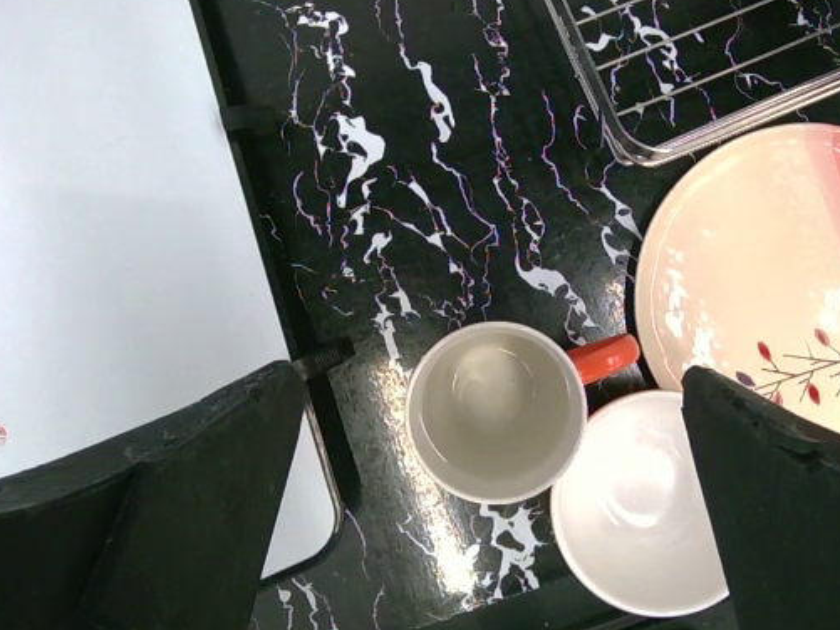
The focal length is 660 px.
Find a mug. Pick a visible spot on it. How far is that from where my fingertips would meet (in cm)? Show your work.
Where the fingertips would meet: at (495, 374), depth ~ 14.9 cm
Mug: at (495, 407), depth ~ 31.8 cm
Forward = object depth - fingertip depth = 31.8 - 14.9 = 16.9 cm
Right of the fingertips ~ -0.2 cm
Down from the fingertips ~ 3.8 cm
Straight-line distance = sqrt(forward**2 + right**2 + down**2) = sqrt(16.9**2 + (-0.2)**2 + 3.8**2) = 17.3 cm
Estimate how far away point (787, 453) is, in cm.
9.7
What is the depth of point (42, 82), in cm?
32.7
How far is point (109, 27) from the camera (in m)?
0.352
